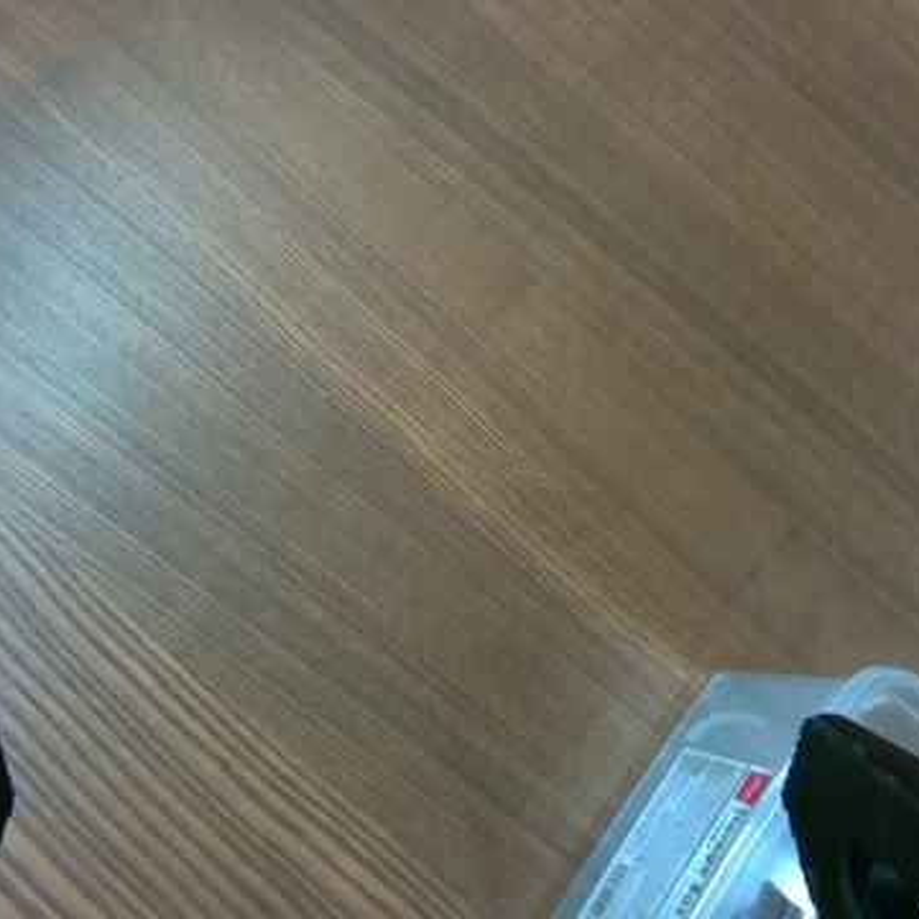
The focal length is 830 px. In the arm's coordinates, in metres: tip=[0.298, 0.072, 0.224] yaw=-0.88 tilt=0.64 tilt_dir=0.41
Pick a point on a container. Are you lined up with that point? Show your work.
Container: pixel (695, 856)
Where the gripper would land, going straight down: (278, 638)
Offset right in the picture ≈ 0.135 m
Offset up in the picture ≈ -0.067 m
Picture right, in the arm's axes = (cos(yaw), sin(yaw)) = (cos(-0.88), sin(-0.88)) = (0.637, -0.771)
Picture up, in the arm's axes = (-sin(yaw), cos(yaw)) = (0.771, 0.637)
Move = offset right × picture right + offset up × picture up = 0.135 × (0.637, -0.771) + (-0.067) × (0.771, 0.637) = (0.034, -0.147) m
Goal = tip + move = (0.298, 0.072) + (0.034, -0.147) = (0.332, -0.075) m
Distance to move = √(0.034² + (-0.147)²) = 0.151 m
Lined up (within 0.02 m)? 0.151 ≥ 0.02, so no
